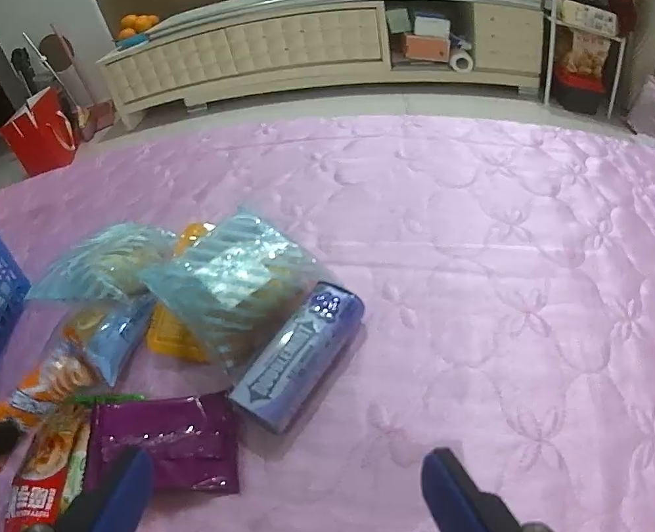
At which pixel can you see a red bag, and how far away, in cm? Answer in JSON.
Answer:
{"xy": [39, 137], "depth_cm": 128.3}

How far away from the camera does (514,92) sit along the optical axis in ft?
4.476

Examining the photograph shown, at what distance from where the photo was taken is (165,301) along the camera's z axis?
0.203 m

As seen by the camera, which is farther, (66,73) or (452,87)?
(66,73)

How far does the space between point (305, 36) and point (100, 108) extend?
46.66 inches

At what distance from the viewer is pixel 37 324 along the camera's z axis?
0.251 m

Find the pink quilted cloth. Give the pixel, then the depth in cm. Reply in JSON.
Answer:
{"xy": [548, 324], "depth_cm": 19.5}

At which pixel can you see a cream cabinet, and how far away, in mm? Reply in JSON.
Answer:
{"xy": [286, 48], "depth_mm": 1335}

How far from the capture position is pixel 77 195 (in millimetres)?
375

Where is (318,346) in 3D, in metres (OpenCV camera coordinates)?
(-0.004, 0.037, 0.185)

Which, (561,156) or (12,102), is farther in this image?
(12,102)

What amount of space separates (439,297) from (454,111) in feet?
4.088

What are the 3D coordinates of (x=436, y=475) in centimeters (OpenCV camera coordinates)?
(3.1, 5.5, 9.5)

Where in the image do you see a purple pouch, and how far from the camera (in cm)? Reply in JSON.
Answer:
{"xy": [167, 449], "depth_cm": 16.3}

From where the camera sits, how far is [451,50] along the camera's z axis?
50.87 inches

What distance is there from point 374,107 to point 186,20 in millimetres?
778

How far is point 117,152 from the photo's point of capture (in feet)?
1.389

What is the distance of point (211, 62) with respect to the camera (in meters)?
1.376

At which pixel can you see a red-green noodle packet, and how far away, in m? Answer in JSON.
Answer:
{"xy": [43, 488], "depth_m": 0.146}

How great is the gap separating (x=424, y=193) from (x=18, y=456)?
325 millimetres

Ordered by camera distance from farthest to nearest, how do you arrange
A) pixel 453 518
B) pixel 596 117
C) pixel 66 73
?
pixel 66 73, pixel 596 117, pixel 453 518

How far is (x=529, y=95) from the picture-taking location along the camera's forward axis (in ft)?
4.403

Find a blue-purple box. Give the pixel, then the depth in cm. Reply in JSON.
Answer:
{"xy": [299, 357], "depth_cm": 18.0}
